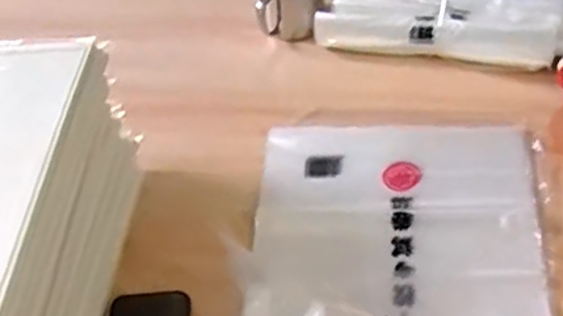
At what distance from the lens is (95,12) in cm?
102.1

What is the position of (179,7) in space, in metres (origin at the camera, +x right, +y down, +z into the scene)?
(-0.139, -0.206, 1.029)

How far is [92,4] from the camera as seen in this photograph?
103.3 cm

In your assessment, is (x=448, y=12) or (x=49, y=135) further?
(x=448, y=12)

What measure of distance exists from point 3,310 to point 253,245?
0.292 metres

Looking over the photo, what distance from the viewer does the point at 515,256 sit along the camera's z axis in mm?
710

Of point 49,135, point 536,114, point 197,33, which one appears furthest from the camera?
point 197,33

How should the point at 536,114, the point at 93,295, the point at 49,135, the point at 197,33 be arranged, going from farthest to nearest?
1. the point at 197,33
2. the point at 536,114
3. the point at 93,295
4. the point at 49,135

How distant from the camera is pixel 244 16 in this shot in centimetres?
103.1

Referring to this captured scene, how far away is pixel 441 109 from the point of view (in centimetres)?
94.3

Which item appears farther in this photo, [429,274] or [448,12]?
[448,12]

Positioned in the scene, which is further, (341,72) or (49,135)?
(341,72)

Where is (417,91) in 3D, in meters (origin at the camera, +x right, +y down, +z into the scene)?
(0.174, -0.085, 0.943)

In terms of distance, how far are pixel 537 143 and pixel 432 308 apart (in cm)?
24.6

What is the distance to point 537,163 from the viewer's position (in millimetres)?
796

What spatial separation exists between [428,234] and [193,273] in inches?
9.39

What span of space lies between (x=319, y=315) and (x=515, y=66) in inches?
18.63

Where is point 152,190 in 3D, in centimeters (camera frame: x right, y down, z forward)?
(-13.9, 3.6, 80.8)

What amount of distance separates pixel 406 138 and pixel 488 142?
9.2 centimetres

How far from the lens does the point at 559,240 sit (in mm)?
724

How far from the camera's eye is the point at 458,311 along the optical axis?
67.8 cm

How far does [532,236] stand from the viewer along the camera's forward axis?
2.370ft

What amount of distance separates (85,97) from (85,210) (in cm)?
10.3
